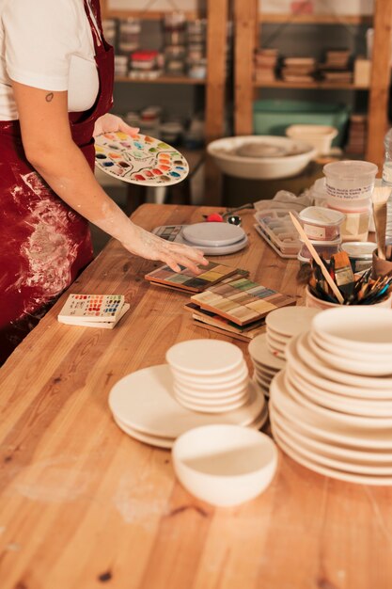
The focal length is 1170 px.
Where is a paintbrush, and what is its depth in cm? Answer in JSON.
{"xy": [317, 259], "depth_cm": 234.7}
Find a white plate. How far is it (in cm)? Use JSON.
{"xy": [164, 409], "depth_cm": 217.9}
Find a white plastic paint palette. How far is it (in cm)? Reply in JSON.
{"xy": [139, 159], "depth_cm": 305.6}
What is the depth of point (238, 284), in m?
2.67
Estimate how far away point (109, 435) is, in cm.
218.4
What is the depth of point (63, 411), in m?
2.25
